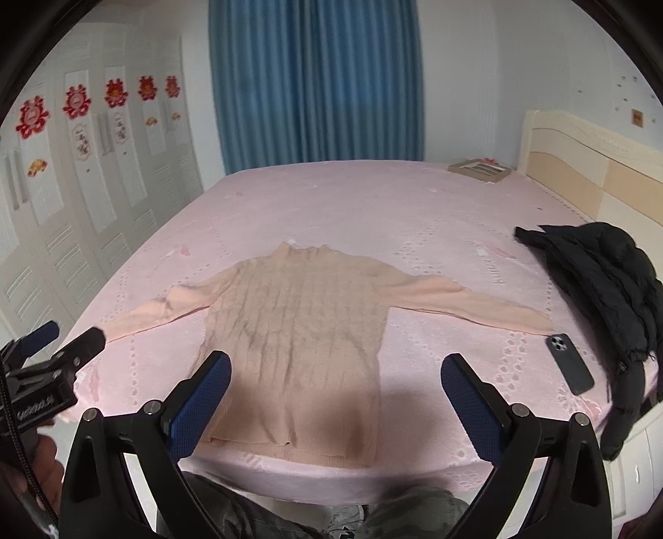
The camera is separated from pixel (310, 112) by 1.9 metres.
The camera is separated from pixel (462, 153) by 2.0 metres.
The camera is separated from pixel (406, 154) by 2.1 metres.
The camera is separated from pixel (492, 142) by 1.8 metres.
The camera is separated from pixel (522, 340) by 0.4 metres.
